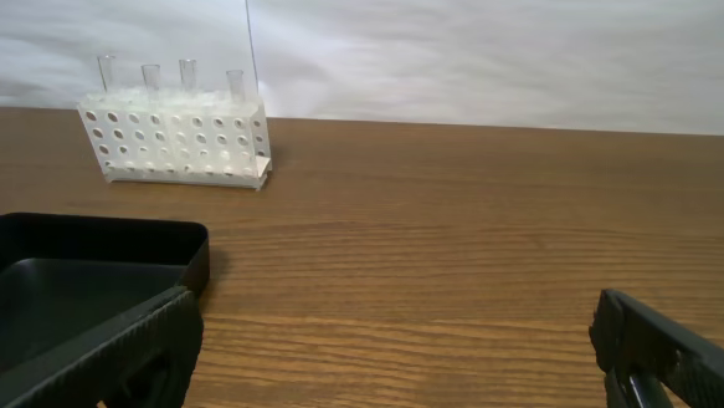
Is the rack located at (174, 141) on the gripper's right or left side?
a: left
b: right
a
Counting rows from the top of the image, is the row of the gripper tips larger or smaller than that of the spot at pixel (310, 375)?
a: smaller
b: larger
a
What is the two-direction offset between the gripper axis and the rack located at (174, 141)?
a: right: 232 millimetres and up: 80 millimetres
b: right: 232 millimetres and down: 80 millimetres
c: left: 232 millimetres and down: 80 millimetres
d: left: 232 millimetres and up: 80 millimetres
c
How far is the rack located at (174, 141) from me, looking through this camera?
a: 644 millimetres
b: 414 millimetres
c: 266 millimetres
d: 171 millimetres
b
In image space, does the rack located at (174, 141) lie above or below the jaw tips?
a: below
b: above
b
